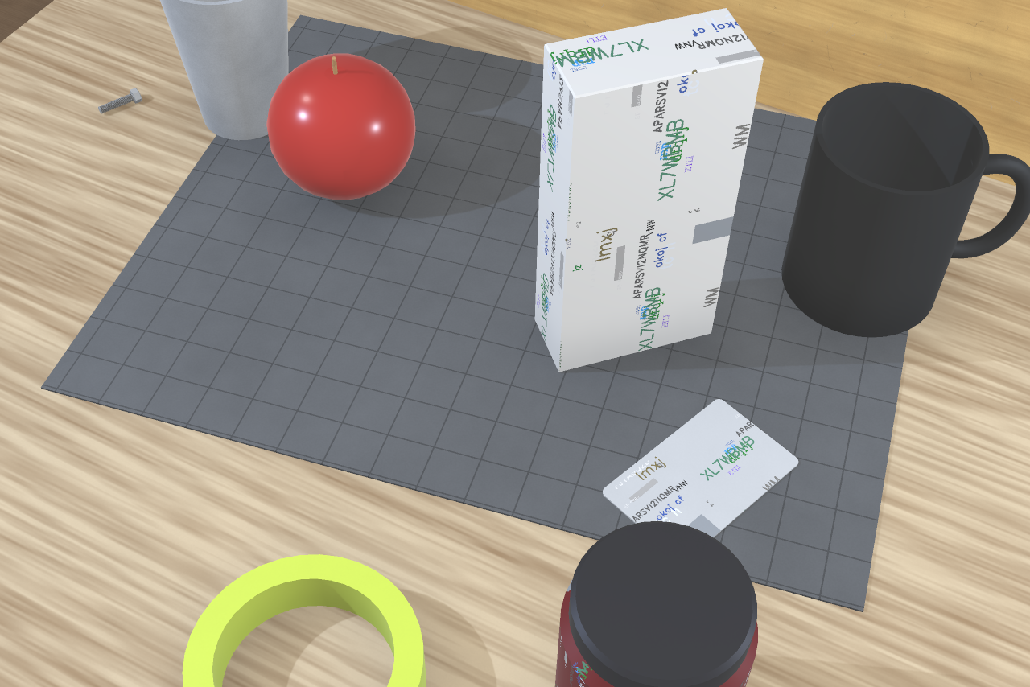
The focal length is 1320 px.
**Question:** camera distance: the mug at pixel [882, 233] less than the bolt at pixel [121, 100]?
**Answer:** yes

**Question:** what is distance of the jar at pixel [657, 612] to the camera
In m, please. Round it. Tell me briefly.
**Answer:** 0.48 metres.

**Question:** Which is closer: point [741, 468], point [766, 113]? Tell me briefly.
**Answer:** Closer: point [741, 468]

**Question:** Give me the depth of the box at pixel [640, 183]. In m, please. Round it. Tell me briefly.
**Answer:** Approximately 0.60 metres.

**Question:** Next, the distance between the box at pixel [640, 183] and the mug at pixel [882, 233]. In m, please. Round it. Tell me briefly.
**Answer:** I'd say 0.13 metres.

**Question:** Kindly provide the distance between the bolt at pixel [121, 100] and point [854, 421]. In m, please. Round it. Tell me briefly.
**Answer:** Straight line: 0.48 metres.

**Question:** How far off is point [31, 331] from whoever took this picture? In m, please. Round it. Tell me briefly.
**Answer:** 0.70 metres or so.

